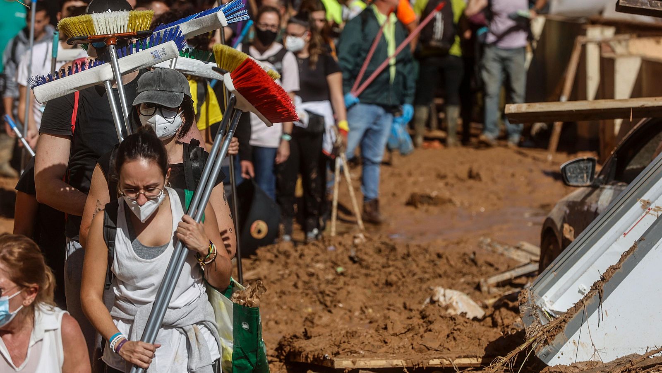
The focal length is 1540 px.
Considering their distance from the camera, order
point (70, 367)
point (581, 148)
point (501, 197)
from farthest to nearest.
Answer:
point (581, 148), point (501, 197), point (70, 367)

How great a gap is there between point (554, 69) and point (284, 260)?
1320 cm

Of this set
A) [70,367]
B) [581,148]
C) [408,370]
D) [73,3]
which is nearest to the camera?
[70,367]

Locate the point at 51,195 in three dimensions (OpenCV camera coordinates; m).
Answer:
(-1.25, 0.04, 6.86)

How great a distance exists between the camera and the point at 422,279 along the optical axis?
13953mm

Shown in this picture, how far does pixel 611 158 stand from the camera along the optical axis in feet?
34.3

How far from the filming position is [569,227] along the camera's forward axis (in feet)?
34.7

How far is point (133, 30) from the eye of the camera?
658 cm

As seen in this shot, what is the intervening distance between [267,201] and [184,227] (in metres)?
8.55

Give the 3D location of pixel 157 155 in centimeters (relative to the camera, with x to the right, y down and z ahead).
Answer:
(-64, -12, 569)

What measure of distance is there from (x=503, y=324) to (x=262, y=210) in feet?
14.5

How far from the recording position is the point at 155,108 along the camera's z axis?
629 cm

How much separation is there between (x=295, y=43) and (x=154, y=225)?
970 centimetres

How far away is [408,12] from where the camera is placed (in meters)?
20.7

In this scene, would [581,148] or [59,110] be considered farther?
[581,148]

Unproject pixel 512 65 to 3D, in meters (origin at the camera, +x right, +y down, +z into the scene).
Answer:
(2.89, -1.91, 24.37)

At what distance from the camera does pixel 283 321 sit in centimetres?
1189

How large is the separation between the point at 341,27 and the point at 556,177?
3.76 m

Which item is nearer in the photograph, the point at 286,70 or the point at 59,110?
the point at 59,110

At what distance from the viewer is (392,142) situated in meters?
23.8

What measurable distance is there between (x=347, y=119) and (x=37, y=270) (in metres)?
12.7

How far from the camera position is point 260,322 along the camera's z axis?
6281 mm

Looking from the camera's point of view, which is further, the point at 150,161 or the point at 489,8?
the point at 489,8
